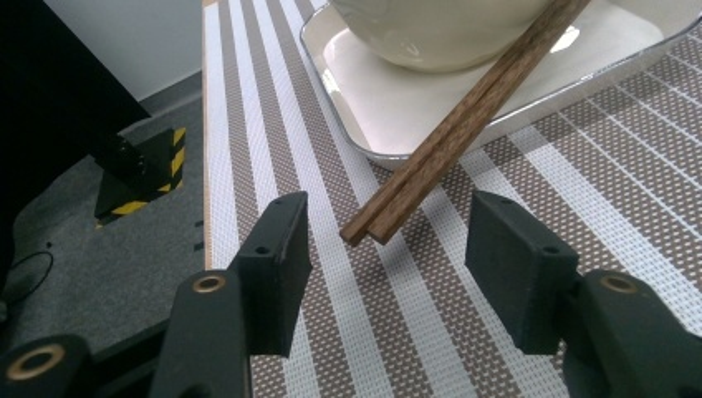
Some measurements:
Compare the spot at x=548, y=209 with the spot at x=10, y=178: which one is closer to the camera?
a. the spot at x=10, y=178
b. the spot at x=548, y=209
b
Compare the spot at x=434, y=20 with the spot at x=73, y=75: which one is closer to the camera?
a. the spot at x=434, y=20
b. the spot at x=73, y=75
a
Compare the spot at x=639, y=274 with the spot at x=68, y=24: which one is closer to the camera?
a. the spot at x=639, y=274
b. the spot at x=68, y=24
a
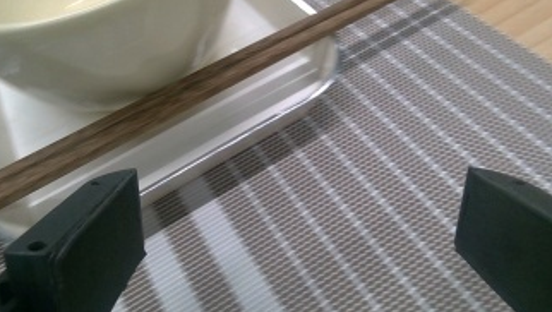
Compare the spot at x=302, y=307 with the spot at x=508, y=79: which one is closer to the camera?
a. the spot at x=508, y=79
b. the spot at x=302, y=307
b
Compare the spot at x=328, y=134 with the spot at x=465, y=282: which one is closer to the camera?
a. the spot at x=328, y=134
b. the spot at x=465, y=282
b
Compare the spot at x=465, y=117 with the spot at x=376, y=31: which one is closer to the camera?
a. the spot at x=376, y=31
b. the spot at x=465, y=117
b
